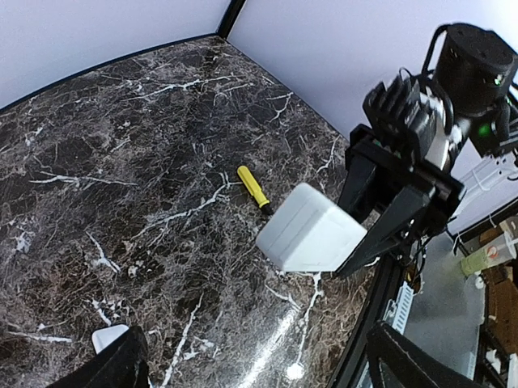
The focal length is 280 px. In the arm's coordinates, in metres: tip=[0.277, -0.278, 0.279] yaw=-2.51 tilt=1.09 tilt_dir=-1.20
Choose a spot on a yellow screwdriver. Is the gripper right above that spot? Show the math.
Yellow screwdriver: pixel (252, 186)
Where the gripper would land: (161, 352)
Offset right in the picture ≈ 0.116 m
Offset up in the picture ≈ 0.272 m
Picture right, in the arm's axes = (cos(yaw), sin(yaw)) = (cos(-2.51), sin(-2.51)) = (-0.807, -0.590)
Picture up, in the arm's axes = (-sin(yaw), cos(yaw)) = (0.590, -0.807)
Move = offset right × picture right + offset up × picture up = 0.116 × (-0.807, -0.590) + 0.272 × (0.590, -0.807) = (0.067, -0.288) m
Goal = tip + move = (0.277, -0.278) + (0.067, -0.288) = (0.344, -0.566) m
Distance to move = √(0.067² + (-0.288)²) = 0.296 m
Lined up (within 0.02 m)? 0.296 ≥ 0.02, so no
